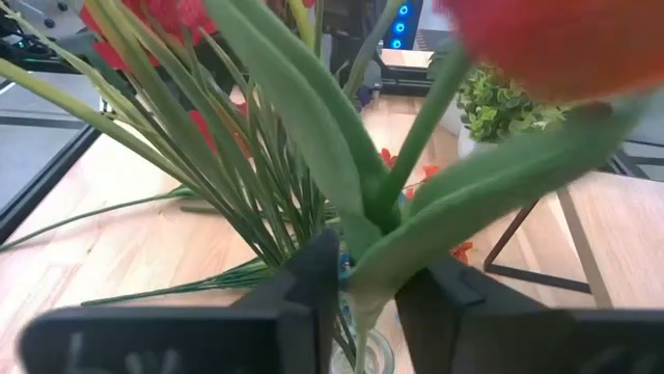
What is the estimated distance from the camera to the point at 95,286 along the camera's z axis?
12.49 inches

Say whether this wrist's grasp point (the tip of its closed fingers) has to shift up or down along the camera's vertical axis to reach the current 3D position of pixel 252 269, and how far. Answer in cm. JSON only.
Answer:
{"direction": "down", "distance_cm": 6.2}

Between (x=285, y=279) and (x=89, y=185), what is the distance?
1.462 feet

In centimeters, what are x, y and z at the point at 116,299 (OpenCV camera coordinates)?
(-19.8, 10.6, 30.8)

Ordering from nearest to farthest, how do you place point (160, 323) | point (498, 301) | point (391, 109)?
point (160, 323), point (498, 301), point (391, 109)

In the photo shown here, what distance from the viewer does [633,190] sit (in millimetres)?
229

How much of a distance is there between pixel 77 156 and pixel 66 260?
6.95 inches

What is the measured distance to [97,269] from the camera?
330 millimetres

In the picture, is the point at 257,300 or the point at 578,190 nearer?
the point at 257,300

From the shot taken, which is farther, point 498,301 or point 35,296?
point 35,296

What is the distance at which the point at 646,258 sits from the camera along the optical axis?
0.19 metres

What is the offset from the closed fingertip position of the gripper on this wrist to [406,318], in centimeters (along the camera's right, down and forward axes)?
(1.0, 1.7, -1.9)

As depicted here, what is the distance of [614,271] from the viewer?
0.18 m

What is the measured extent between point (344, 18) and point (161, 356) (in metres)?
0.53

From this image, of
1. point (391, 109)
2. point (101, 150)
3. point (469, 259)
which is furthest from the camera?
point (391, 109)

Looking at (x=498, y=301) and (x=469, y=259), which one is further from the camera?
(x=469, y=259)

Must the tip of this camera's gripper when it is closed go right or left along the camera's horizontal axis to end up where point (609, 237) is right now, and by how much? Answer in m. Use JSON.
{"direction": "right", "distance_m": 0.156}

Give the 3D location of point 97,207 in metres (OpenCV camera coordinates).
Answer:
(-0.270, 0.026, 0.384)

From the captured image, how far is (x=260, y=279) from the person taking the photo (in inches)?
12.43

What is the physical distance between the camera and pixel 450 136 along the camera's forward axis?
0.51m

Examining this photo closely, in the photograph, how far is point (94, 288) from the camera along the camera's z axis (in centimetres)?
31.6

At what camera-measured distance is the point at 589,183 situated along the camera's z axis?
0.23 metres

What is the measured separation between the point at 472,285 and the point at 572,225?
19.8 centimetres

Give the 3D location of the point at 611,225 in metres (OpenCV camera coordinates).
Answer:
(0.173, 0.026, 0.206)

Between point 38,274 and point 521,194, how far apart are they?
42.0 centimetres

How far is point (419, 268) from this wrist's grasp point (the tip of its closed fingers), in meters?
0.03

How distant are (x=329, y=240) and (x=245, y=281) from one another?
24.8 cm
